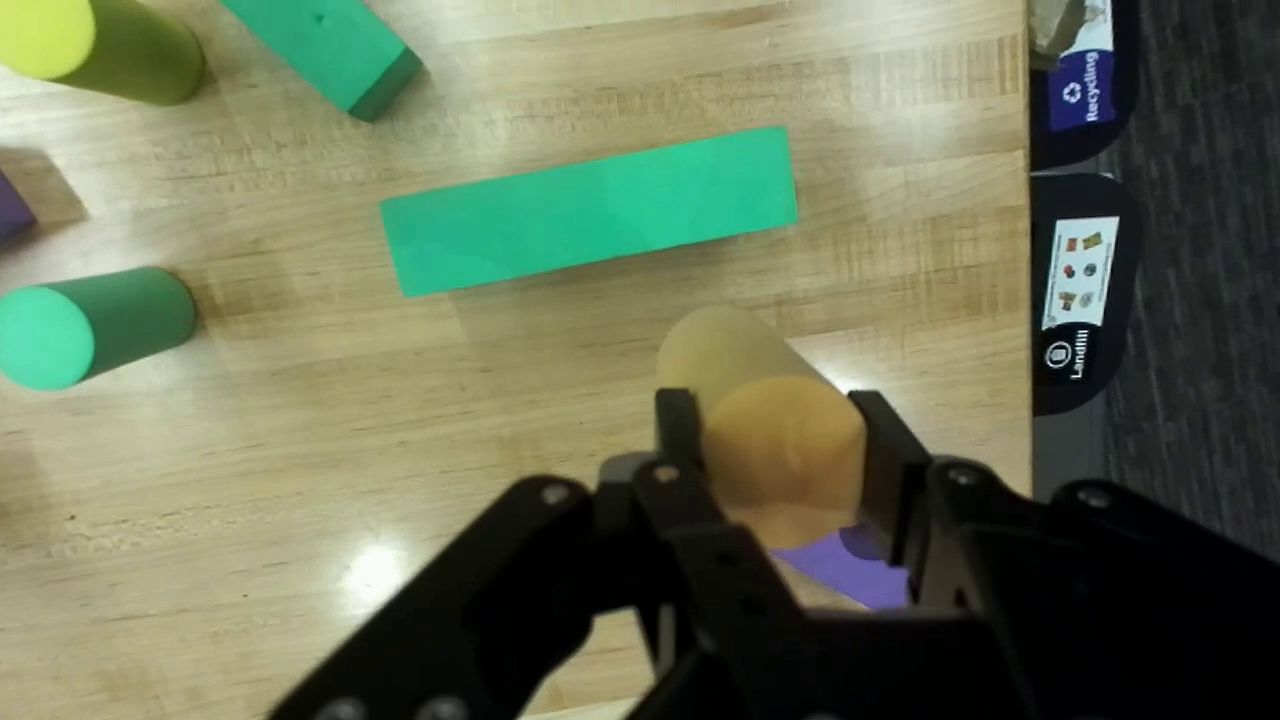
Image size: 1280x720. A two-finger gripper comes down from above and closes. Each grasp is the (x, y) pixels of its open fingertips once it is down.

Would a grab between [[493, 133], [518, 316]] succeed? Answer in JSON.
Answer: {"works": true}

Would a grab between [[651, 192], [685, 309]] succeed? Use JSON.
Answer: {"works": false, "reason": "finger_hits_object"}

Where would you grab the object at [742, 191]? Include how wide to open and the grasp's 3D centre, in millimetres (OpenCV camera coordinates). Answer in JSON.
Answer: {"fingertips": [[577, 138], [605, 280]], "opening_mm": 58, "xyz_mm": [-20, -61, 298]}

